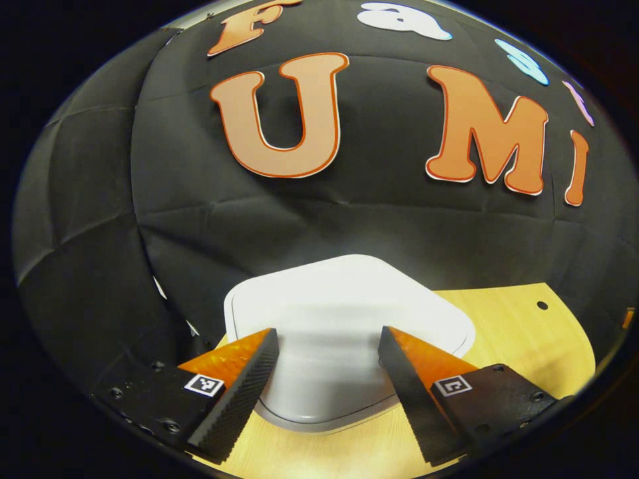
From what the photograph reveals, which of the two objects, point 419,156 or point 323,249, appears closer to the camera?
point 419,156

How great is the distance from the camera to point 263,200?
19.80 inches

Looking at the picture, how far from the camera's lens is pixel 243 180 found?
480 mm

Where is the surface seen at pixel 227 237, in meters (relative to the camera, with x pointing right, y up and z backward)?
(-0.257, 0.007, -0.561)

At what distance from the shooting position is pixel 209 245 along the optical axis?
57.2cm

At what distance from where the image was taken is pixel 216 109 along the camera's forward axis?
1.259ft

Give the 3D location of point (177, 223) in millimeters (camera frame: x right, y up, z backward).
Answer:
(-414, 57, -521)

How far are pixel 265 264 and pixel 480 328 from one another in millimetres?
673

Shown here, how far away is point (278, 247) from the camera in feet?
1.872

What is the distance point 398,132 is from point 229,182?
0.409 m

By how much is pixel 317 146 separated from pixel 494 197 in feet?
1.446

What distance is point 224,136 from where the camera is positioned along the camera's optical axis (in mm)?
423

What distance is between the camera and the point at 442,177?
0.385m

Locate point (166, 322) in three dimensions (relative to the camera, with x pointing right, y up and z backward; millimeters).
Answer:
(-563, -331, -571)

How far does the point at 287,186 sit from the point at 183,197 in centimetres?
29.9

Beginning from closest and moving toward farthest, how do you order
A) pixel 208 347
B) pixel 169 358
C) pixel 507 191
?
pixel 507 191, pixel 169 358, pixel 208 347

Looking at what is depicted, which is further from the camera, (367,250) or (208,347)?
(208,347)

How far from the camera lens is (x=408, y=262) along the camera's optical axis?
0.545 metres

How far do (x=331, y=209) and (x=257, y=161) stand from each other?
214 millimetres

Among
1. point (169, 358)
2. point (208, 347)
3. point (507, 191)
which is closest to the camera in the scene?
point (507, 191)

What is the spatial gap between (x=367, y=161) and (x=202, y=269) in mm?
598

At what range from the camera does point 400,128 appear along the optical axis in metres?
0.352
